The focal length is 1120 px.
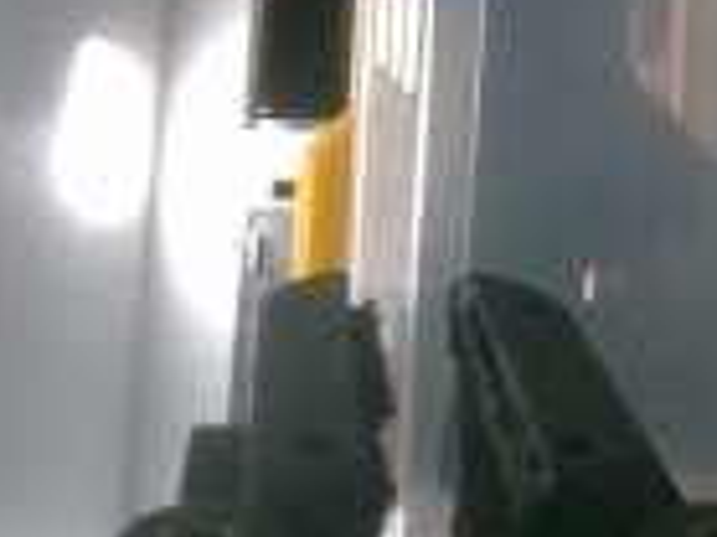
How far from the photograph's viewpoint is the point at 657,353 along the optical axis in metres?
0.18

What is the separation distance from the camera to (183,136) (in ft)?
14.41

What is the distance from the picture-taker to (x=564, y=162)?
0.18 metres

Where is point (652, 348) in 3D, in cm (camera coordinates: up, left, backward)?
(-1.3, -4.6, -18.1)

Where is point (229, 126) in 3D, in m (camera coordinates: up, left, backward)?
(0.551, 0.508, -4.368)

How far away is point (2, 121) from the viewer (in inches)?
136.61

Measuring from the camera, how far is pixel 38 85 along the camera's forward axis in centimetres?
365.9

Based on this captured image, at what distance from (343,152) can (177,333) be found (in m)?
4.21

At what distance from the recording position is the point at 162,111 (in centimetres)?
441.4

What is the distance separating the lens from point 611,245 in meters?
0.18

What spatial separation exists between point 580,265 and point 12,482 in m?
3.60

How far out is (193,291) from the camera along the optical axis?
4328 mm

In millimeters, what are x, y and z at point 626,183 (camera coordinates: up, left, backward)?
(13, -42, -180)

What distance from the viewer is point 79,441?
12.990 ft
